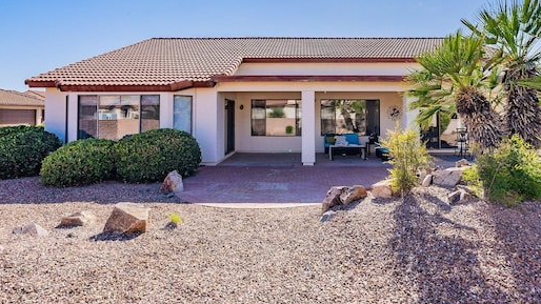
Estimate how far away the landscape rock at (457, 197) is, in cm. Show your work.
Endpoints: (447, 198), (469, 194)
Actual size ≈ 39.3 cm
Apparent size = √((469 − 447)² + (198 − 194)²) = 22 px
Focal length ≈ 310 px
Distance from the camera = focal length × actual size ÷ apparent size = 310 × 39.3 ÷ 22 = 553.8 cm
